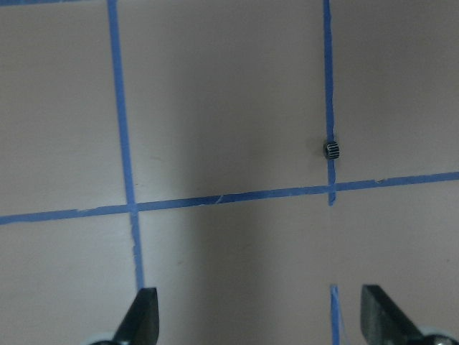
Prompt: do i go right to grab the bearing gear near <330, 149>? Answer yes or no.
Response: yes

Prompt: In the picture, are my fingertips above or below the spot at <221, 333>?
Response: above

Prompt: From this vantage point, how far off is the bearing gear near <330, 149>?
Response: 398 millimeters

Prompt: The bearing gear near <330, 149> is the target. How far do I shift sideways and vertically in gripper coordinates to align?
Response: 105 millimeters to the right and 59 millimeters up

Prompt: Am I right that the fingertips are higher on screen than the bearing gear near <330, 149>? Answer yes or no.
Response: no

